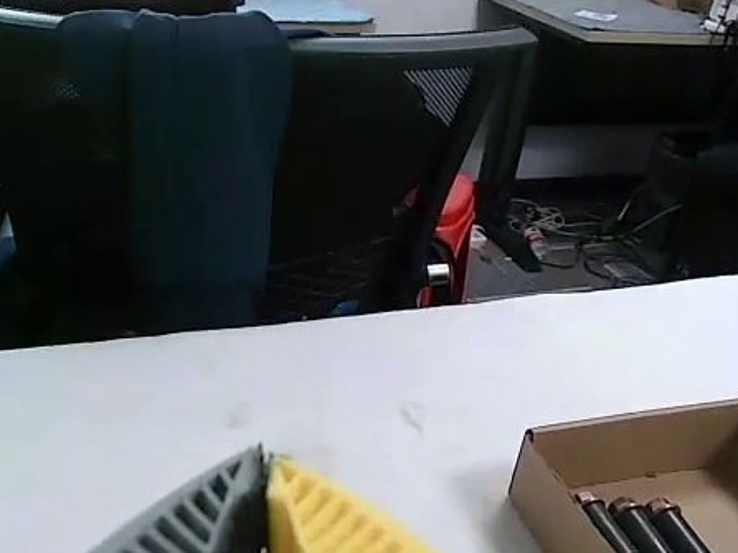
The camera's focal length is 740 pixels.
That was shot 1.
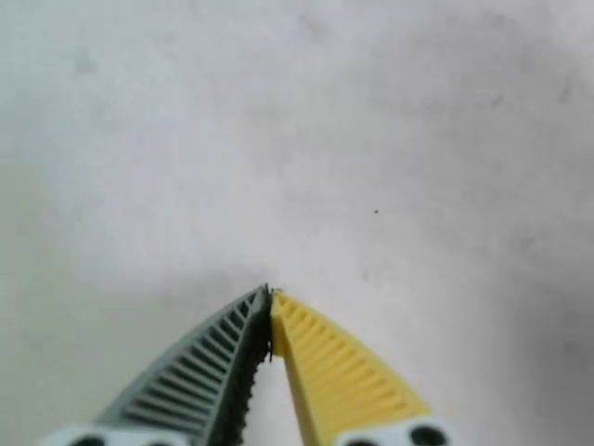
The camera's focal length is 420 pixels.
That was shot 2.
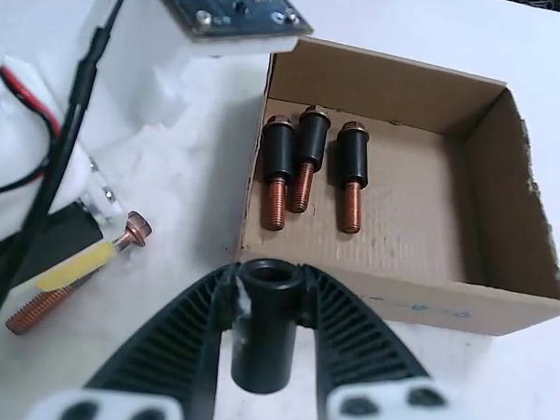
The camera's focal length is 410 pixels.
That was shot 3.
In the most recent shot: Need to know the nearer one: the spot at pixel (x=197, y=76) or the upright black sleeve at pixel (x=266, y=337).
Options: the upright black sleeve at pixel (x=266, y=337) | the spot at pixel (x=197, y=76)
the upright black sleeve at pixel (x=266, y=337)
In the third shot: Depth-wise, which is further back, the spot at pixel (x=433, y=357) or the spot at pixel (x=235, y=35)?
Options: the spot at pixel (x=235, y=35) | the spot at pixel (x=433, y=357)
the spot at pixel (x=433, y=357)
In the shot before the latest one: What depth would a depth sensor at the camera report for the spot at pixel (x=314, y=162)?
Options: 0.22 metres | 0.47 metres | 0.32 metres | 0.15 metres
0.15 metres
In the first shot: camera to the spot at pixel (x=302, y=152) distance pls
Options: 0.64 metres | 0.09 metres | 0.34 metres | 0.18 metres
0.64 metres
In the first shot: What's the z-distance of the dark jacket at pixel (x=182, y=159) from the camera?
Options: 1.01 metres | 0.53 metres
0.53 metres
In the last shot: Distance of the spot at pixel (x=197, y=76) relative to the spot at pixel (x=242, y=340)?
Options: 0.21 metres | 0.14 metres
0.21 metres
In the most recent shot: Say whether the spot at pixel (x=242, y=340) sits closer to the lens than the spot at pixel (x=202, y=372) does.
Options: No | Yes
No
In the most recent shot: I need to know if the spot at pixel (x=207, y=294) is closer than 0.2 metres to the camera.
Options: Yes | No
Yes
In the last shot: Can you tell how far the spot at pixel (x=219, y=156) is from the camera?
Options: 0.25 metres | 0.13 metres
0.25 metres
